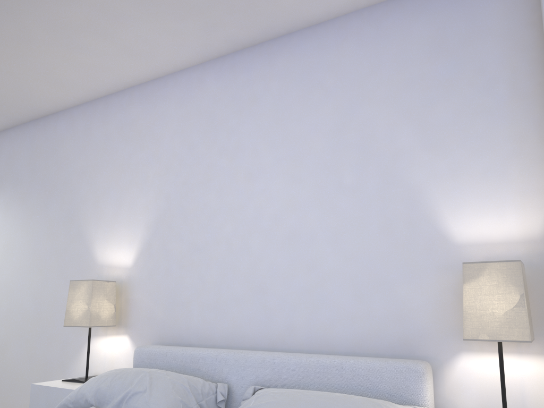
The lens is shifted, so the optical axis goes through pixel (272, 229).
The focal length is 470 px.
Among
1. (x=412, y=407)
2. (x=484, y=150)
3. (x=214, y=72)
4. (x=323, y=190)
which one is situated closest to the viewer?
(x=412, y=407)

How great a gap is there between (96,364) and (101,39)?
1.95 meters

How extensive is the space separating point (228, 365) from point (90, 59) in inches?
78.3

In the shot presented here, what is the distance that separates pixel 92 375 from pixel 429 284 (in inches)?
85.6

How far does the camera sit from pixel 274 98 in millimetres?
2558

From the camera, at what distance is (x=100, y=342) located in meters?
2.99

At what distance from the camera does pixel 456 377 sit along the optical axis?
1886 mm

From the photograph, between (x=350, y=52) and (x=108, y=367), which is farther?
(x=108, y=367)

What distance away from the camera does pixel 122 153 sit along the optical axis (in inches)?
124

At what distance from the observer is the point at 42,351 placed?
10.7 ft

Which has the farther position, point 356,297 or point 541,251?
point 356,297

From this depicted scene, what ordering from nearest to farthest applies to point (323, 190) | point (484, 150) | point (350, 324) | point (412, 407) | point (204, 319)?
point (412, 407), point (484, 150), point (350, 324), point (323, 190), point (204, 319)

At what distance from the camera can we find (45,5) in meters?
2.34

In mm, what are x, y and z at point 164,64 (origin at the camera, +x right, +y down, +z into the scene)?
(-660, -1016, 2900)

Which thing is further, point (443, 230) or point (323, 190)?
point (323, 190)

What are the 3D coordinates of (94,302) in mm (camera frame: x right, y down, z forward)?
(-1027, 425, 2727)

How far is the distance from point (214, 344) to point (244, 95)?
1395 millimetres

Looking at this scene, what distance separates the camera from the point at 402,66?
2200mm

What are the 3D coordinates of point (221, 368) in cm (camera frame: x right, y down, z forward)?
(-24, 67, 227)

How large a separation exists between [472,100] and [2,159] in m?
3.64

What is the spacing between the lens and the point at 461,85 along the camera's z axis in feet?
6.71

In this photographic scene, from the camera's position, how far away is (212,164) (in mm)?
2717

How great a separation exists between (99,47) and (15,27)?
0.43 m
